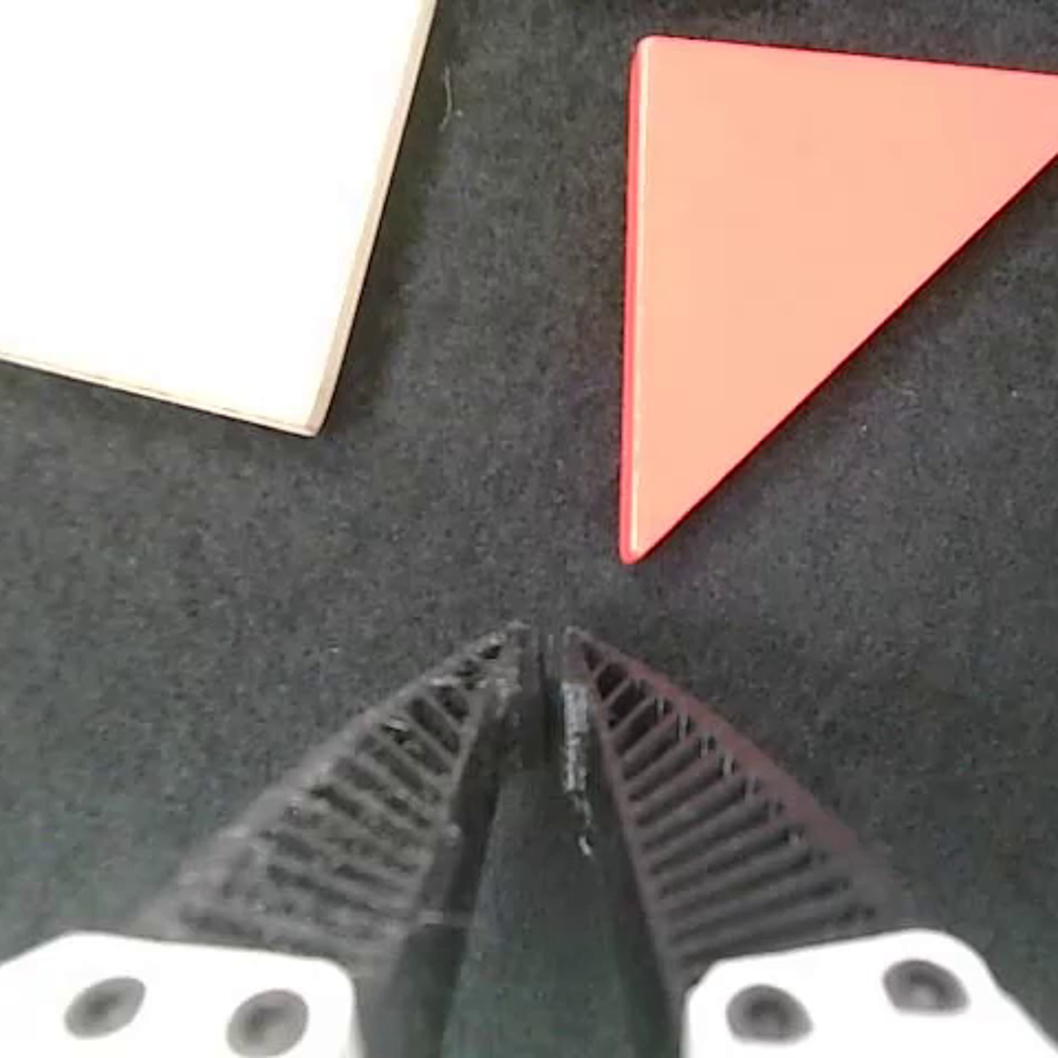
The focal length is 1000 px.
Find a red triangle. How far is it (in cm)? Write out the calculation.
Position in the image: (796, 245)
Endpoints: (629, 75), (876, 330)
Apparent size = sqrt((876 - 629)^2 + (330 - 75)^2) = 355 px
Physical size ≈ 4.9 cm
Distance from the camera = focal length * physical size / apparent size = 1000 * 4.9 / 355 = 13.8 cm
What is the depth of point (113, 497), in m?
0.131
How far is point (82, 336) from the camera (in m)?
0.130
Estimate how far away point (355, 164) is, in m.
0.136
